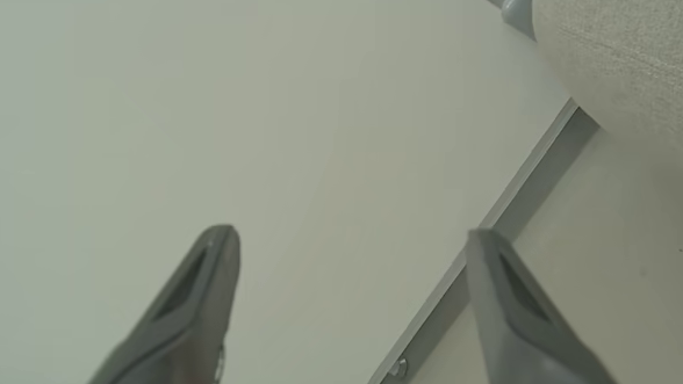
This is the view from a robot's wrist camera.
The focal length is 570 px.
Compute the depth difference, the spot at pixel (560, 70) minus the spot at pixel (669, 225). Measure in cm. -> -19.9
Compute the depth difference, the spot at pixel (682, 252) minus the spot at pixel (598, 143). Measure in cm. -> -18.9
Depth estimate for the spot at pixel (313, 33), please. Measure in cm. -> 70.6
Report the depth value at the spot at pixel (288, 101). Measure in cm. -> 73.7
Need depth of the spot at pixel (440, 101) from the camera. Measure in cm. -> 76.2
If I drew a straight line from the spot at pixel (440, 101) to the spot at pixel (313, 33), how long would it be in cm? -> 19.3
